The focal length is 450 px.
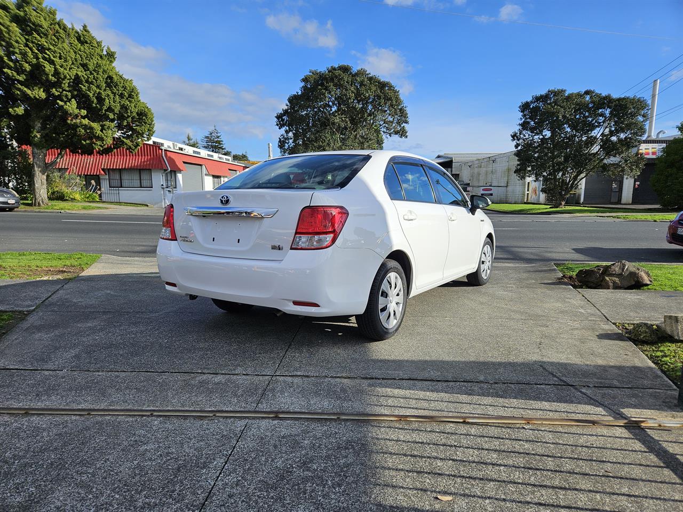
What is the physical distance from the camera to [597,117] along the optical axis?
98.0ft

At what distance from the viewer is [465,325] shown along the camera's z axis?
14.8 ft

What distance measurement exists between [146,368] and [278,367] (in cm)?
99

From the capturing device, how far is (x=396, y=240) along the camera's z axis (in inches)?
154

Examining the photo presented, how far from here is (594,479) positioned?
7.16 feet

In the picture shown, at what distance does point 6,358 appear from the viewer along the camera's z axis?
11.8ft

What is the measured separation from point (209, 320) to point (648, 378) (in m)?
3.81

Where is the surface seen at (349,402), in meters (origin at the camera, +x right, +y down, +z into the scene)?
(0.05, 0.94, 2.90)

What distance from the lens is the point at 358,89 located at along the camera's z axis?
39.1 meters

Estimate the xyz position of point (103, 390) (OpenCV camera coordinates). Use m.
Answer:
(-1.61, 0.91, 3.07)

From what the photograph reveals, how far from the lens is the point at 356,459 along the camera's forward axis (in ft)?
7.61

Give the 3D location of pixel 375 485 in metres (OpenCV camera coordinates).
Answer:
(0.16, 1.07, 2.12)

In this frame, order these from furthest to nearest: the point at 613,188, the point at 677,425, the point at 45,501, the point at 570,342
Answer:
1. the point at 613,188
2. the point at 570,342
3. the point at 677,425
4. the point at 45,501

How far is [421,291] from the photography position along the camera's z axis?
454 cm

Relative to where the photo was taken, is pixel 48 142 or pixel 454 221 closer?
pixel 454 221

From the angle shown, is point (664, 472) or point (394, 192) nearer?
point (664, 472)

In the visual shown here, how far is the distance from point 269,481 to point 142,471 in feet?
2.10

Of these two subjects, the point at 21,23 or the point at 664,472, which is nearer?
the point at 664,472

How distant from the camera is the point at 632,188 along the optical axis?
3866 centimetres

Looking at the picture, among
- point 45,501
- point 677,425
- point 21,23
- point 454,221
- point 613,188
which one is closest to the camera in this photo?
point 45,501

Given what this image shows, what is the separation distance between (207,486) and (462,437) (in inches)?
54.1

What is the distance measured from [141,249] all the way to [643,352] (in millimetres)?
9247

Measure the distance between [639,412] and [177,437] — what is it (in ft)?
9.10
